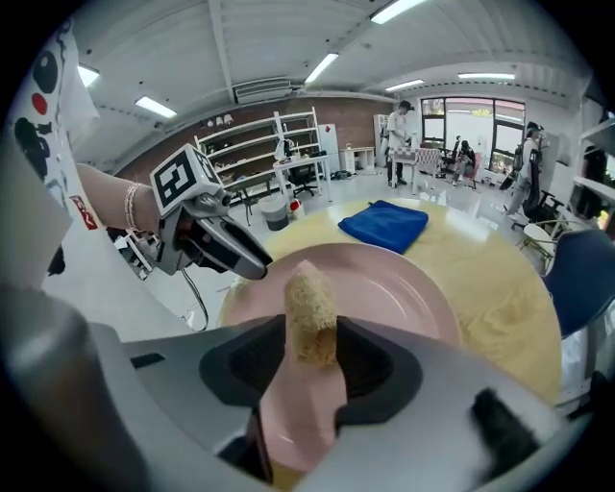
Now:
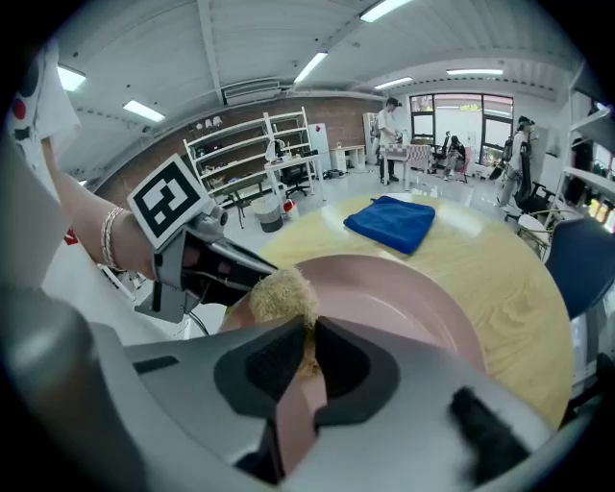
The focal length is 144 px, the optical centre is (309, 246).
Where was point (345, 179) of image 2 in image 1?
[353, 180]
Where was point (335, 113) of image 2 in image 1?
[346, 114]
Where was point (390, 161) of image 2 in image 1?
[399, 164]
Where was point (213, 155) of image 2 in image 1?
[223, 152]
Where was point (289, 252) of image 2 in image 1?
[289, 249]
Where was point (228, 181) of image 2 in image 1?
[237, 178]
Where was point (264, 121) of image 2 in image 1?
[275, 120]
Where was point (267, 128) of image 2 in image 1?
[277, 127]
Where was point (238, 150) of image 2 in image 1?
[248, 148]
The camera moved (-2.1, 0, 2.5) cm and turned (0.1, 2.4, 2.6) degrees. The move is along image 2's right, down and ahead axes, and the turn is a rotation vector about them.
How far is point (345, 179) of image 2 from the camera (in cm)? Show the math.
In image 1: (353, 180)
Lens distortion: small
Corrected for the turn = (353, 180) rotated by (-0.1, -2.4, -2.6) degrees = (343, 179)
Shift in x = 343 - 345 = -2 px, too small to triangulate
Depth: about 351.5 cm
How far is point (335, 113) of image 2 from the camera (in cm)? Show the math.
In image 1: (346, 114)
Lens distortion: too large to triangulate
Depth: about 346.7 cm
